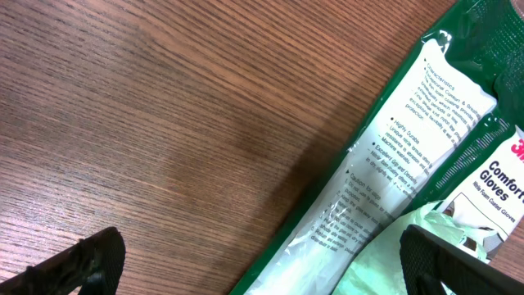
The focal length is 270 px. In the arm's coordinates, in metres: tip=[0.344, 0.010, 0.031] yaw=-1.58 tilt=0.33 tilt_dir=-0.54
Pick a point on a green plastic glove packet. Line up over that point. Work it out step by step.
Green plastic glove packet: at (373, 275)
Going straight down, the gripper lands at: (247, 199)
Error right in the picture ≈ 0.070 m
Error up in the picture ≈ -0.045 m
Picture right, in the arm's axes = (cos(yaw), sin(yaw)) = (cos(-1.58), sin(-1.58)) = (-0.009, -1.000)
Picture up, in the arm's axes = (-sin(yaw), cos(yaw)) = (1.000, -0.009)
Move = error right · picture right + error up · picture up = 0.070 · (-0.009, -1.000) + (-0.045) · (1.000, -0.009) = (-0.046, -0.070) m
Goal = tip + move = (0.344, 0.010) + (-0.046, -0.070) = (0.298, -0.060) m
Length of the move = √((-0.046)² + (-0.070)²) = 0.084 m
Lined up already (within 0.02 m)? 0.084 ≥ 0.02, so no
